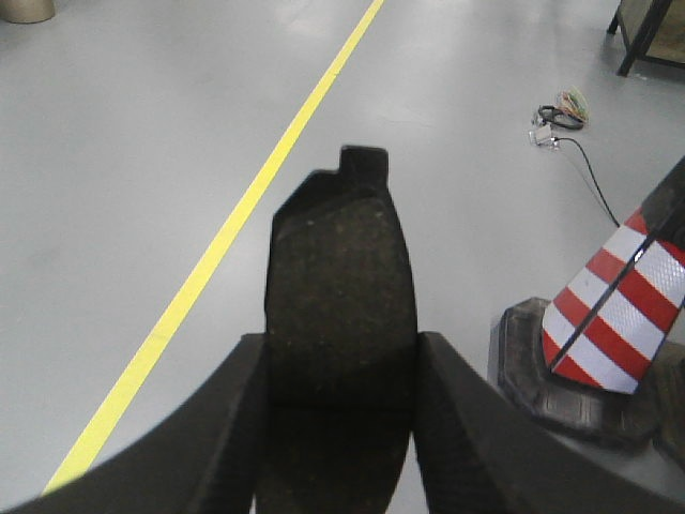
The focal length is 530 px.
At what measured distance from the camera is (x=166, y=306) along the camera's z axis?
4.481ft

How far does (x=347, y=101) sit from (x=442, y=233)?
84.9cm

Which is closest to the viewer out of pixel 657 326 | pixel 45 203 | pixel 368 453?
pixel 368 453

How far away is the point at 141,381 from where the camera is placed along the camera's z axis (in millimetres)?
1215

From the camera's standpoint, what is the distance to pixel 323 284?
120 mm

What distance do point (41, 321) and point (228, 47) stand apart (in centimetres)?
164.3

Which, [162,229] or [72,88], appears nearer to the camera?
[162,229]

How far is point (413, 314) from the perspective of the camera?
0.12 m

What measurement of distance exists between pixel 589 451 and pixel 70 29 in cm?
266.5

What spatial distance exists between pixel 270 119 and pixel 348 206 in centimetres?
202.8

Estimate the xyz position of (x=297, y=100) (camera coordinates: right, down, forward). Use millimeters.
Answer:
(-184, -592, 2203)

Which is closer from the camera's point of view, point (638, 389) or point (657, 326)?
point (657, 326)

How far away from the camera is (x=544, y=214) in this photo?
1830mm

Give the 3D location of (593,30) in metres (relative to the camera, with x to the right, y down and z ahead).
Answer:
(1.496, -1.265, 3.184)

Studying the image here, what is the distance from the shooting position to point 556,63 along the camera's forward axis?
2.77 meters

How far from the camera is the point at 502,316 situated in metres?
1.43

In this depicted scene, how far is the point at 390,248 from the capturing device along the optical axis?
120 mm

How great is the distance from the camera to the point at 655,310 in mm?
1075

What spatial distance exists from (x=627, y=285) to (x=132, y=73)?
2.02 metres

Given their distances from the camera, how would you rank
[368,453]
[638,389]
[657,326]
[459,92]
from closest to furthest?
[368,453] < [657,326] < [638,389] < [459,92]

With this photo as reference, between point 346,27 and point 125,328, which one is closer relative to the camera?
point 125,328

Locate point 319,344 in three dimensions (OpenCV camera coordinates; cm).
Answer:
(-0.5, 2.3, 12.1)

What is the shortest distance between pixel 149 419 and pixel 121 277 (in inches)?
16.86
